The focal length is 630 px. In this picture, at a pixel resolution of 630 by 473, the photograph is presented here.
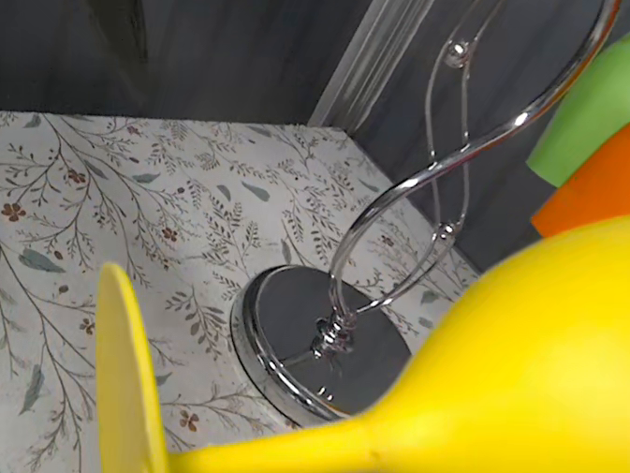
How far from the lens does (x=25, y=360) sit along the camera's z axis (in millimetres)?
350

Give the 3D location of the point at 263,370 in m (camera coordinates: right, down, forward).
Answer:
(-0.040, 0.088, 0.442)

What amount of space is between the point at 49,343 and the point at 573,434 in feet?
1.06

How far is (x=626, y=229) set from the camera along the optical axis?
0.474 ft

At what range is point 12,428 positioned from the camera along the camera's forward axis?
316 millimetres

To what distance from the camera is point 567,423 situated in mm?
122

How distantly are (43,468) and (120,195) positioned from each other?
248 mm

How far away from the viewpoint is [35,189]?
0.46 m

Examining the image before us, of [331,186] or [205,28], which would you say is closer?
[205,28]

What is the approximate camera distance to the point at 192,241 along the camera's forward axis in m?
0.51

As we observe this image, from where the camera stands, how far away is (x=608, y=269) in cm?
13.6

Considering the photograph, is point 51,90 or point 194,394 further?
point 51,90

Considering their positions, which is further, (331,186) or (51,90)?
(331,186)

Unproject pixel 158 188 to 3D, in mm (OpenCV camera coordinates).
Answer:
(-141, -40, 539)

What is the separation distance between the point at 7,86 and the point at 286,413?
379 millimetres

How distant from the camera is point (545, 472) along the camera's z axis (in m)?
0.12

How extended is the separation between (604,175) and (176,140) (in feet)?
1.27

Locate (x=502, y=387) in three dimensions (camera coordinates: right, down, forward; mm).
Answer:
(33, 26, 127)

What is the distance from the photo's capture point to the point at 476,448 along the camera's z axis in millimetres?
125

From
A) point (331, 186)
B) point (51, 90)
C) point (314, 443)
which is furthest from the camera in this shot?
point (331, 186)

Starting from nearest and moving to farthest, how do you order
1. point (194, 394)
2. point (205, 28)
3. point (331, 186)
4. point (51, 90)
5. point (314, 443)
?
point (314, 443) → point (194, 394) → point (51, 90) → point (205, 28) → point (331, 186)

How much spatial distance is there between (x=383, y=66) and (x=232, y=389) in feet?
1.68

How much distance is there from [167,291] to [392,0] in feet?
1.57
